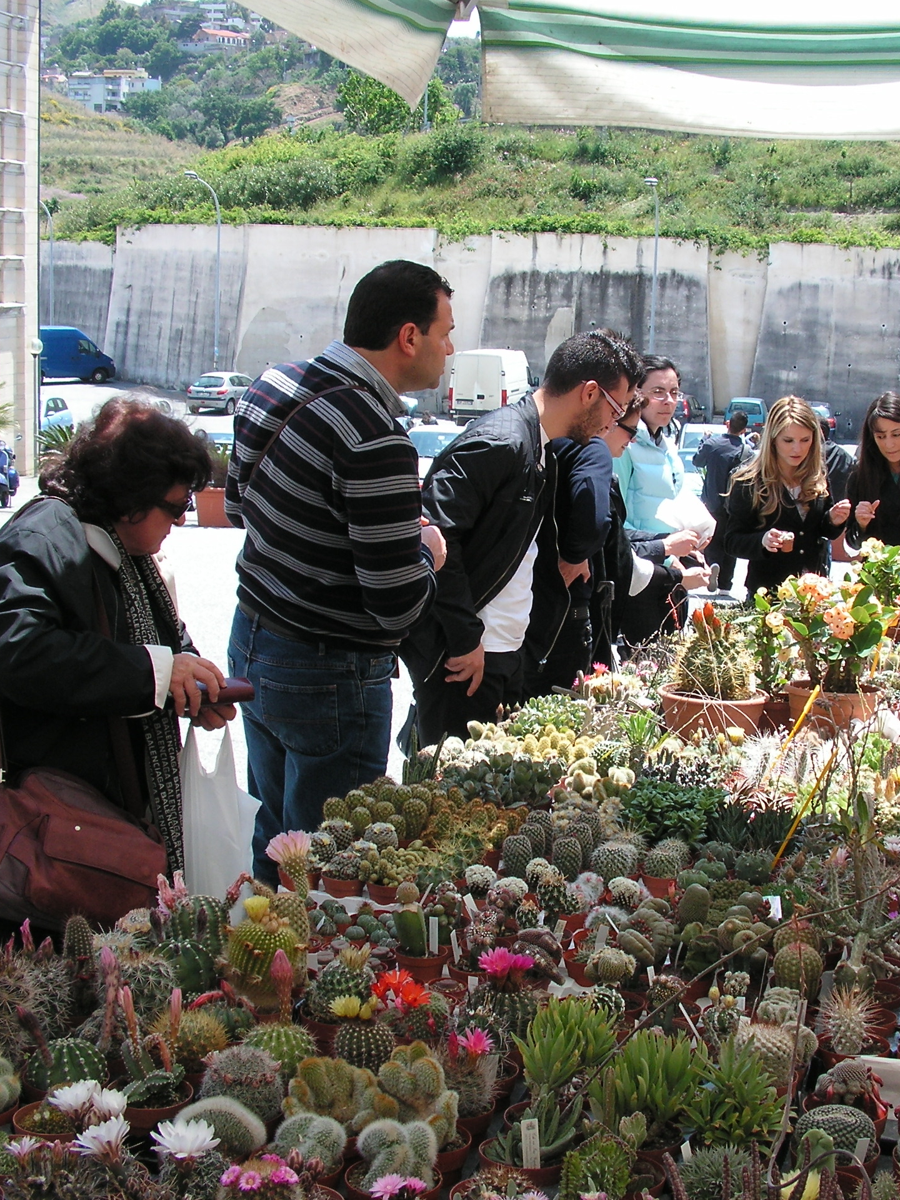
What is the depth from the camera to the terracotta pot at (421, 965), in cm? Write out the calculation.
Edge pixels: (394, 957), (448, 961)
Real span parallel to the image plane ≈ 9.9 cm
Span in the image = √((448 − 394)² + (961 − 957)²) = 54 px
Focal length ≈ 1260 px
Distance = focal length × real span ÷ span in the image = 1260 × 9.9 ÷ 54 = 231.0 cm
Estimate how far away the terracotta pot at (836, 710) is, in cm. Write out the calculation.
Edge pixels: (788, 705), (874, 713)
Real span parallel to the image plane ≈ 28.2 cm
Span in the image = √((874 − 788)² + (713 − 705)²) = 86 px
Distance = focal length × real span ÷ span in the image = 1260 × 28.2 ÷ 86 = 413.2 cm
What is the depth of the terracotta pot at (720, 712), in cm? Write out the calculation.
Edge pixels: (661, 705), (764, 714)
Real span parallel to the image plane ≈ 34.0 cm
Span in the image = √((764 − 661)² + (714 − 705)²) = 103 px
Distance = focal length × real span ÷ span in the image = 1260 × 34.0 ÷ 103 = 415.9 cm
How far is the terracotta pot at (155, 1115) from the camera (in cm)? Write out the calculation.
Edge pixels: (124, 1117), (194, 1090)
Real span parallel to the image plane ≈ 10.5 cm
Span in the image = √((194 − 124)² + (1117 − 1090)²) = 75 px
Distance = focal length × real span ÷ span in the image = 1260 × 10.5 ÷ 75 = 176.4 cm
